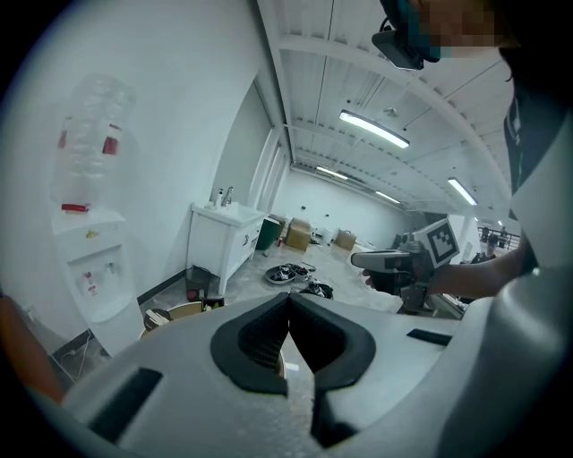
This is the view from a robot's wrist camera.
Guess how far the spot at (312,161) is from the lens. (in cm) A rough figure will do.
453 cm
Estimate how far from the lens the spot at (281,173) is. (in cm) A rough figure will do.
446 cm
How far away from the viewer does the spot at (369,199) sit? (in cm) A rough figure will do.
511 cm
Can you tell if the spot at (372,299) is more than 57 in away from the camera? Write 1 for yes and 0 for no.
1
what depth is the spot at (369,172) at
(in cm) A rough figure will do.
385 cm
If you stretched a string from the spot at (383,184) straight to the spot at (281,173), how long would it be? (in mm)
3727 mm
